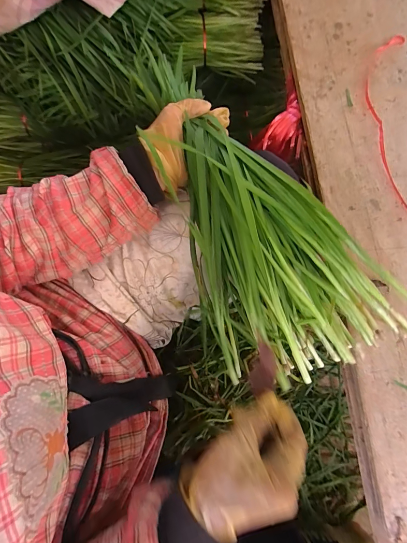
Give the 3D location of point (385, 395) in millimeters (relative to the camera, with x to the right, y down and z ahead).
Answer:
(207, 140, 331)

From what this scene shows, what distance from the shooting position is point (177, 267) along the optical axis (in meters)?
0.36

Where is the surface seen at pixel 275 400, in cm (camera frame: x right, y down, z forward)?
(6.6, 11.8, 26.6)

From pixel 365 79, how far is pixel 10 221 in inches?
20.31

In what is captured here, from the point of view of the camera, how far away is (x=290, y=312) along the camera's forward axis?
318 mm

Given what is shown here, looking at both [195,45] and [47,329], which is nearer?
[47,329]

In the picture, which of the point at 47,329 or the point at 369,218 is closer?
the point at 47,329

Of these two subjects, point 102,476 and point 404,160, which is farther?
point 404,160

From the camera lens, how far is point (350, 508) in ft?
2.10

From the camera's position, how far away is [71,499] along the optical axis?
0.900ft

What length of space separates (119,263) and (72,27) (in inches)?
17.11

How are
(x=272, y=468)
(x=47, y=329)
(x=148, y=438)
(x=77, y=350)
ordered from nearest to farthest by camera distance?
(x=272, y=468) < (x=47, y=329) < (x=77, y=350) < (x=148, y=438)

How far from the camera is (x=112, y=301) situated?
35.1 cm

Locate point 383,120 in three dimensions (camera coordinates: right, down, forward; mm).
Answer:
(259, -217, 416)

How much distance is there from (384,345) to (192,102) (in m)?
0.36

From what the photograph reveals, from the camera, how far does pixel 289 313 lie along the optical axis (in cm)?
31.8

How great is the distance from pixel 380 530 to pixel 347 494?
0.42 meters

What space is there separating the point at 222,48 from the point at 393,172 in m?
0.41

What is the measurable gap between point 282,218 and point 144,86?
0.24 meters

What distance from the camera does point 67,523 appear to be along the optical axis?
274 mm

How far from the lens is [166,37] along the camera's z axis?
20.93 inches

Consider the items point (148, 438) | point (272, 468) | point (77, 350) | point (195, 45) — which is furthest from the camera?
point (195, 45)

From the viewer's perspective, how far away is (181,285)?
1.247 feet
